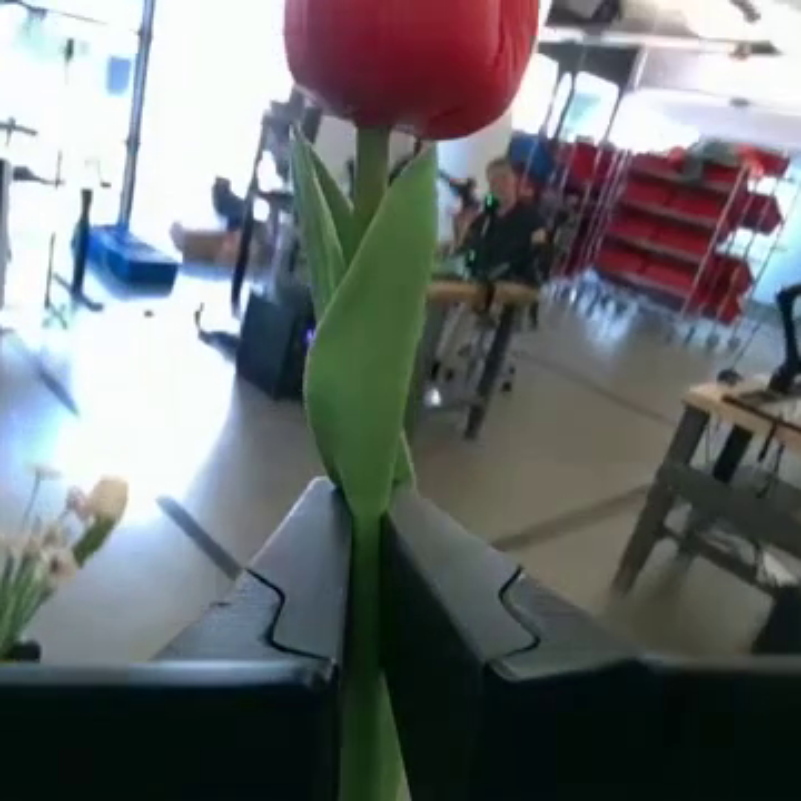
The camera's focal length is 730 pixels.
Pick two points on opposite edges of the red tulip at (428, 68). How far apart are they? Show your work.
Physical size ≈ 3.2 cm
Edge pixels: (290, 68), (526, 68)
Size in pixels = 526 - 290 = 236 px
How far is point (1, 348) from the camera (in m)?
3.665
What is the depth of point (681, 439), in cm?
253.6
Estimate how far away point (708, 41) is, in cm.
532.9
